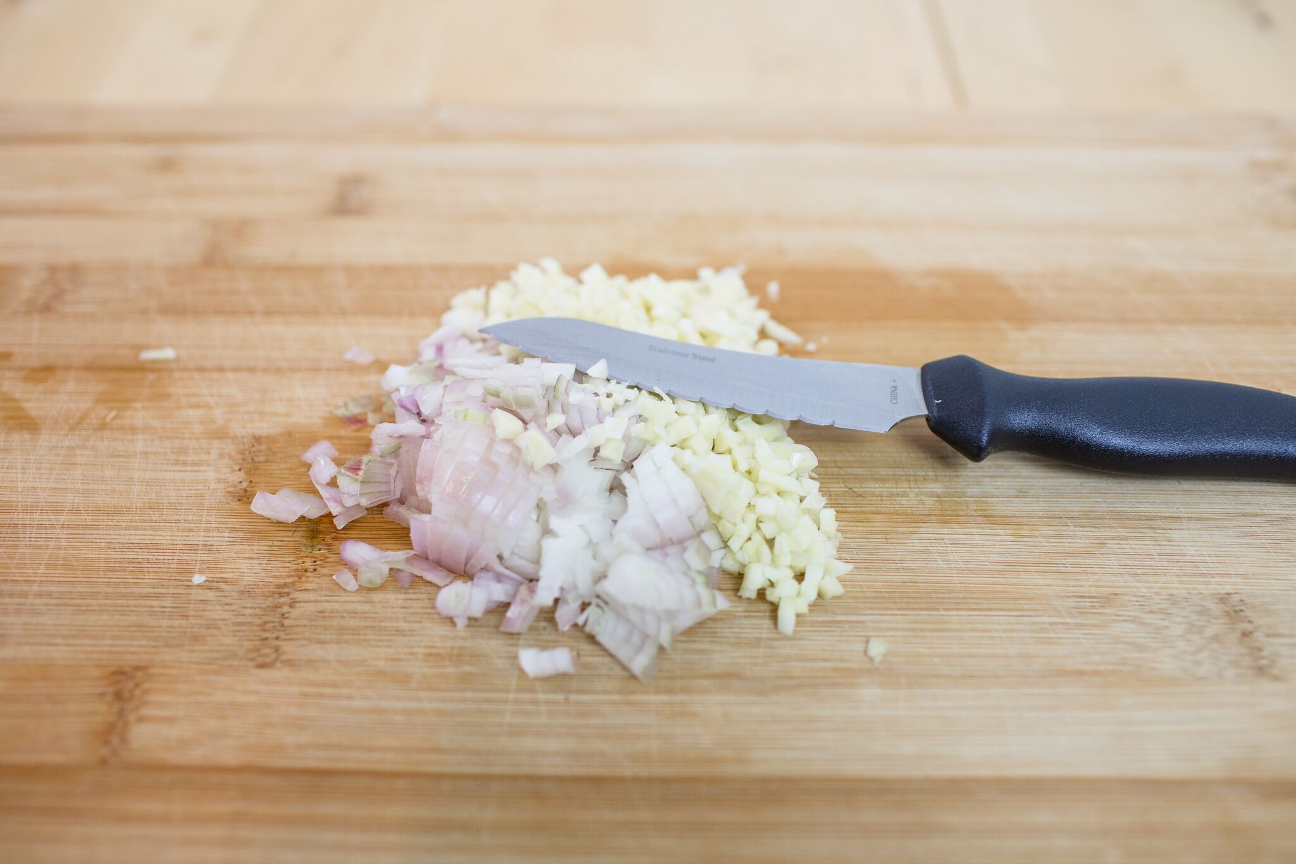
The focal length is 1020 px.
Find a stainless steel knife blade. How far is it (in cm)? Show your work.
Location: (730, 376)
Edges: (485, 329), (924, 411)
Size in pixels = sqrt((924 - 485)^2 + (411 - 329)^2) = 447 px
Physical size: about 10.7 cm
Distance = focal length * physical size / size in pixels = 1020 * 10.7 / 447 = 24.4 cm
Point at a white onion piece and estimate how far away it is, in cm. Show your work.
Location: (288, 506)
Edges: (252, 504), (328, 508)
Size in pixels = sqrt((328 - 252)^2 + (508 - 504)^2) = 76 px
Physical size: about 1.8 cm
Distance = focal length * physical size / size in pixels = 1020 * 1.8 / 76 = 24.2 cm
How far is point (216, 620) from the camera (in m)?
0.23
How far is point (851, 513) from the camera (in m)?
0.24
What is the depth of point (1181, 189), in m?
0.33
